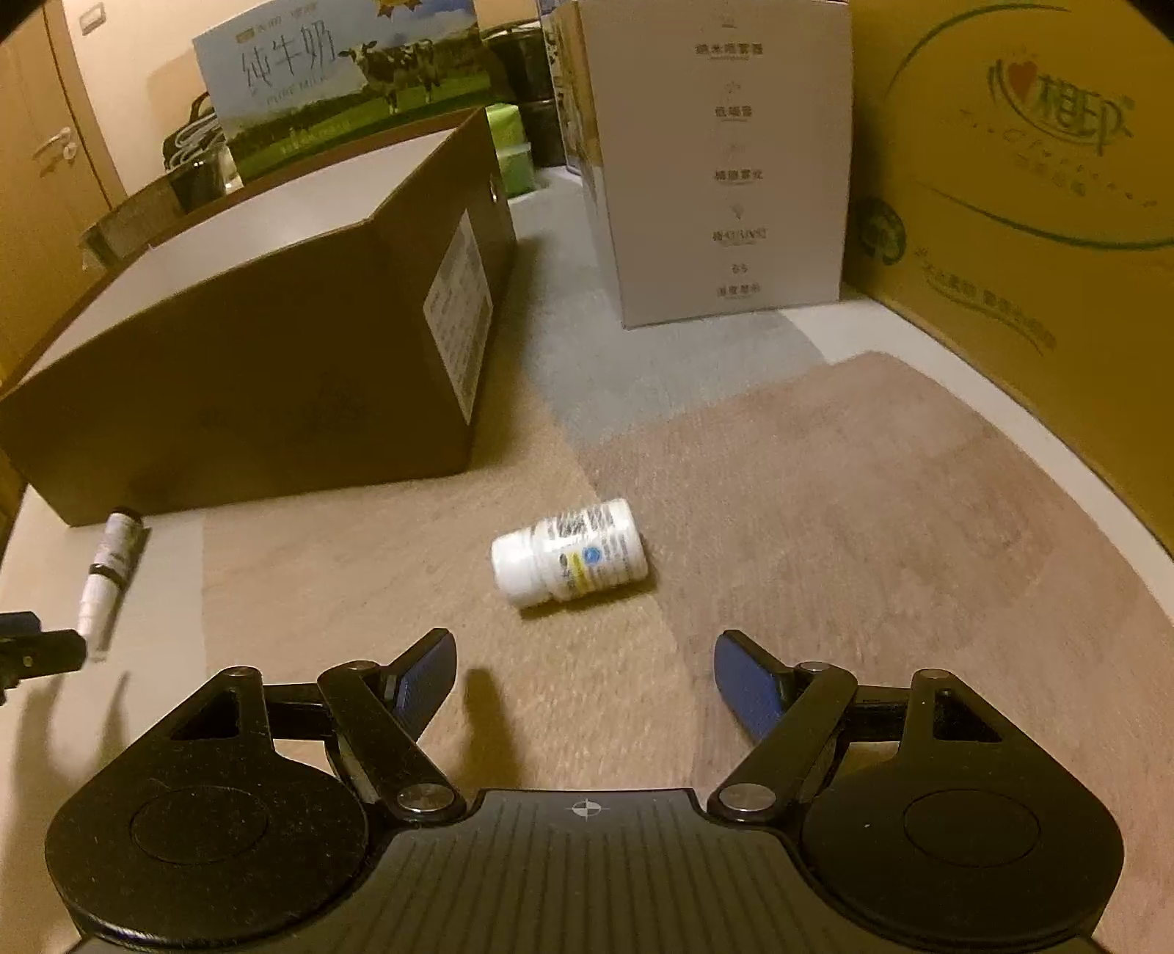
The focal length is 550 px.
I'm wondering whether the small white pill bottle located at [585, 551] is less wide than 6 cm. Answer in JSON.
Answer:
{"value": true}
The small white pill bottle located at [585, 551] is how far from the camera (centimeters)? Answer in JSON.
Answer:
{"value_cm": 17.1}
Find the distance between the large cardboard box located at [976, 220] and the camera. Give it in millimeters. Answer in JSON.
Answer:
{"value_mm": 187}
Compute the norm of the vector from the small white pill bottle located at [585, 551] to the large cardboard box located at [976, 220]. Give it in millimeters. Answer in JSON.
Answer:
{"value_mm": 244}
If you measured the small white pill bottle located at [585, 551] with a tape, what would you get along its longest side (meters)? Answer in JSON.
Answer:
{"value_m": 0.048}
